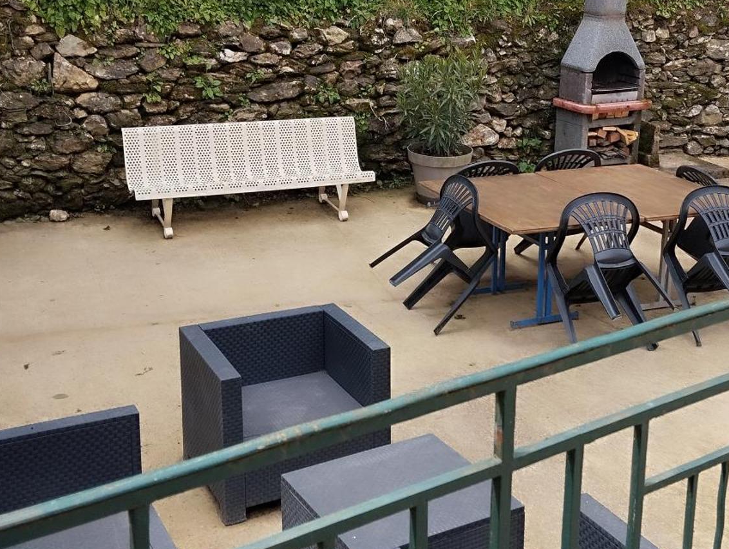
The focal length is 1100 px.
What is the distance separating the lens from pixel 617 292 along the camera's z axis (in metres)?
6.51

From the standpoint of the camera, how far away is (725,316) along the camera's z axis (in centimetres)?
215

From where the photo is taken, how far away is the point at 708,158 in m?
11.1

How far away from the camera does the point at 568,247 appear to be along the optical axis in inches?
322

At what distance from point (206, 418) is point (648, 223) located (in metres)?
3.34

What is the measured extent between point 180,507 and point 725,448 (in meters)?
3.10

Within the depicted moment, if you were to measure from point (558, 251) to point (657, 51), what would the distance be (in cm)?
461

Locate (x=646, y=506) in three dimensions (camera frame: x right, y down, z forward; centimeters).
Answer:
(123, 101, 476)

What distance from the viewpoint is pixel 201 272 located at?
25.6ft

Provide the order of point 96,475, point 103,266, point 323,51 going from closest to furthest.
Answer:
1. point 96,475
2. point 103,266
3. point 323,51

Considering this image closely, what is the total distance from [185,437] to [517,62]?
241 inches

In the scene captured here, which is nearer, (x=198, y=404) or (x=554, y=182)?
(x=198, y=404)

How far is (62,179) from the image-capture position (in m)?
8.91

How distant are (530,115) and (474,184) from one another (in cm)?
342

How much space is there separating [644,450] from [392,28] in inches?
313

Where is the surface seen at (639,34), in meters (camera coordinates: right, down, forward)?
(2.73, -2.38, 10.63)

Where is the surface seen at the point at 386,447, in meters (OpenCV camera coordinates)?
(0.09, 0.68, 4.42)

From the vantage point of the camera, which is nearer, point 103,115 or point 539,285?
point 539,285

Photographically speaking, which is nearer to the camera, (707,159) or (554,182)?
(554,182)

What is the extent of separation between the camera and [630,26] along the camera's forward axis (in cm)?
1060

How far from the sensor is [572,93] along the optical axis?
9867 mm

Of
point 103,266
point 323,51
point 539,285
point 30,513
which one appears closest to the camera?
point 30,513

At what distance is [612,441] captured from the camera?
5365 millimetres
